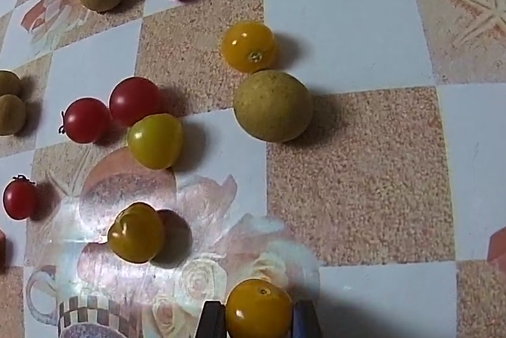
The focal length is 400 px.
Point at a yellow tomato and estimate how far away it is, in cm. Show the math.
Location: (260, 308)
Edges: (225, 315), (291, 315)
Size in the image = 291 - 225 = 66 px
Physical size: about 2.0 cm
Distance from the camera = focal length * physical size / size in the image = 400 * 2.0 / 66 = 12.1 cm
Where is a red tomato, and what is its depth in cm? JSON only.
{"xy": [134, 100], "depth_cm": 15.1}
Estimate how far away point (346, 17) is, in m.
0.146
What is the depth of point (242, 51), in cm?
14.1
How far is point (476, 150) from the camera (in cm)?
12.3
